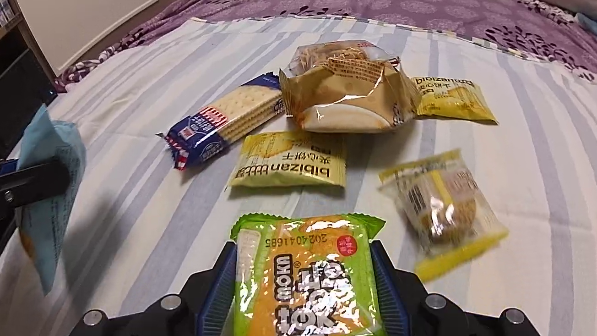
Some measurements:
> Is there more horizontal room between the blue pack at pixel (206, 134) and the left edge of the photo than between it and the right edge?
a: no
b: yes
a: no
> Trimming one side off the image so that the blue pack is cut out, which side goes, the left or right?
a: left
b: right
a: left
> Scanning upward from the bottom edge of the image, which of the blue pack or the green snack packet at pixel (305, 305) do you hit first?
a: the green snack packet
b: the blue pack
a: the green snack packet
